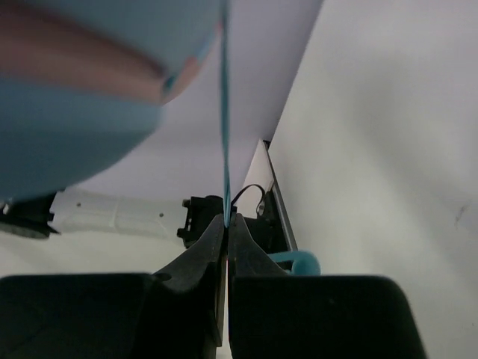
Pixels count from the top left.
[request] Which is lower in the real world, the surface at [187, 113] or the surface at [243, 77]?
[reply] the surface at [243, 77]
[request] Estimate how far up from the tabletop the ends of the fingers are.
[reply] 5.2 inches
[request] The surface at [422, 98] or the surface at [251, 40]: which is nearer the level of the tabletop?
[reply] the surface at [422, 98]
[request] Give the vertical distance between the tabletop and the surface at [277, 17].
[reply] 1.4 inches
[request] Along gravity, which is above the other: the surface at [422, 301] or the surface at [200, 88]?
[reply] the surface at [200, 88]
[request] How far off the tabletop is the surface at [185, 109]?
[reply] 7.0 inches
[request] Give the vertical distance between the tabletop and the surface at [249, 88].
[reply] 2.1 inches
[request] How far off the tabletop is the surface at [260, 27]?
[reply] 2.5 inches
